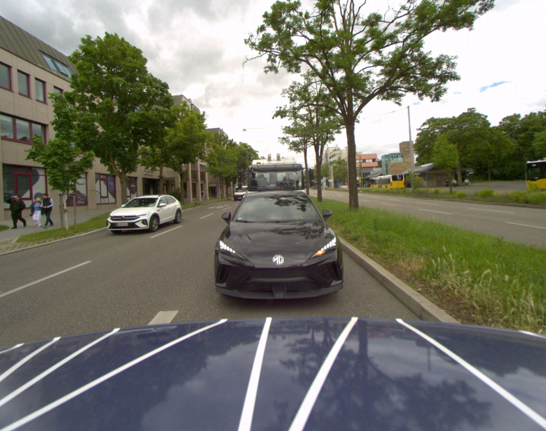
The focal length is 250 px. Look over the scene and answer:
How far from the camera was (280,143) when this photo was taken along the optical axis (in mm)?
21011

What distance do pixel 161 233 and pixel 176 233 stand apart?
729 mm

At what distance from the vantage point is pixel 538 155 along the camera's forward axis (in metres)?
50.2

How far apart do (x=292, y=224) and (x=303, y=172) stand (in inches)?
183

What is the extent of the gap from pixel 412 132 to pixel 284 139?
759 inches

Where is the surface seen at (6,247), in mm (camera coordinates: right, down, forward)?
(-9605, 1125, 9126)

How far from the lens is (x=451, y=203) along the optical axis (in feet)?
66.9

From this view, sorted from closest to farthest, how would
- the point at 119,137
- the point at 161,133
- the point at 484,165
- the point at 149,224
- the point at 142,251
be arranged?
the point at 142,251
the point at 149,224
the point at 119,137
the point at 161,133
the point at 484,165

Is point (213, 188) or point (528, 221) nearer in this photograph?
point (528, 221)

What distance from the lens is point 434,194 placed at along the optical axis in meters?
26.3

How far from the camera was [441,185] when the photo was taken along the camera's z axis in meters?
48.8

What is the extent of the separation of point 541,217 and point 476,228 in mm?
5394

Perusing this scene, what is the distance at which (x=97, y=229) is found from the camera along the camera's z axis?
454 inches

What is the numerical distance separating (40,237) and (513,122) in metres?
76.2

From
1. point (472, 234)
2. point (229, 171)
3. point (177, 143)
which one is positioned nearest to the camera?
point (472, 234)

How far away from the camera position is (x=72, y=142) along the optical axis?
10945 mm

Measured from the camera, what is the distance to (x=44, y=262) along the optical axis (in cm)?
669

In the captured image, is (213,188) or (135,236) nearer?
(135,236)

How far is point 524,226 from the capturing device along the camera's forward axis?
951 cm

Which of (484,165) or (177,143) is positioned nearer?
(177,143)

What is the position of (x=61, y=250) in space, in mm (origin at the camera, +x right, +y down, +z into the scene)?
(-6778, 1072, 8146)

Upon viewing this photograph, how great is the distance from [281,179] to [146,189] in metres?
28.5

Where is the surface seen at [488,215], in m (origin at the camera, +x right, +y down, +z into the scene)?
(10.58, -0.06, 12.68)
